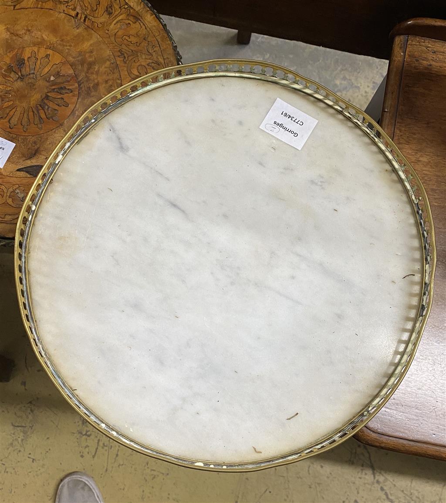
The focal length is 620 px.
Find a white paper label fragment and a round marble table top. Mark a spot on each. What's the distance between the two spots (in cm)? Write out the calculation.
White paper label fragment: at (288, 123), depth ≈ 66.8 cm
Round marble table top: at (224, 272), depth ≈ 66.8 cm
Difference in the image plane ≈ 17.5 cm
Depth difference = 66.8 − 66.8 = 0.0 cm
Total distance = √(difference in the image plane² + depth difference²) = √(17.5² + 0.0²) = 17.5 cm
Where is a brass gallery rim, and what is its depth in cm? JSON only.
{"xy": [289, 83], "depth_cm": 67.2}
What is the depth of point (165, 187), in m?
0.67
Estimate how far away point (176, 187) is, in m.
0.67
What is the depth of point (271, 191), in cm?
67.0
